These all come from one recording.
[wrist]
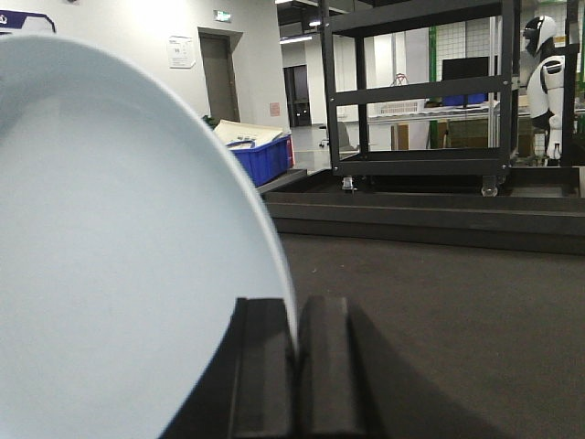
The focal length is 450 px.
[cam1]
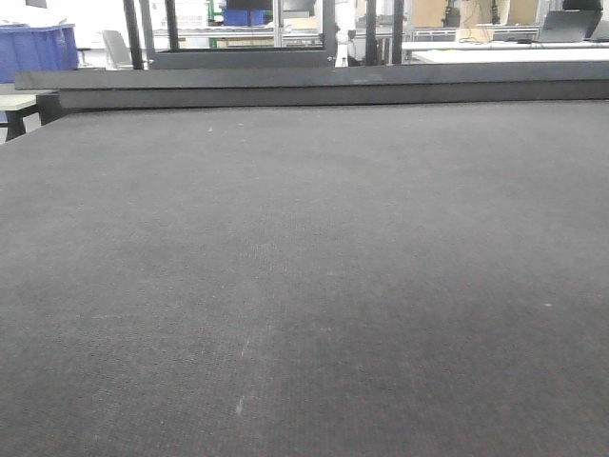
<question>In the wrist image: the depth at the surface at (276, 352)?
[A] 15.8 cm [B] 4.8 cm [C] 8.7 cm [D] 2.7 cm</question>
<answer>[C] 8.7 cm</answer>
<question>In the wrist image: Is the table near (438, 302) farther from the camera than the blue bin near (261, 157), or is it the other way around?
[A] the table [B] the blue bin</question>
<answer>[B] the blue bin</answer>
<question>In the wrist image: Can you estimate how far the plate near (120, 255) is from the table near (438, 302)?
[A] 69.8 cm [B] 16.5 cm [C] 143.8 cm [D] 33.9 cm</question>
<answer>[A] 69.8 cm</answer>
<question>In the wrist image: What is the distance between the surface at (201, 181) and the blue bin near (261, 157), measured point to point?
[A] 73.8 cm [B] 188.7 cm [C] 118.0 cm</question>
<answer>[B] 188.7 cm</answer>
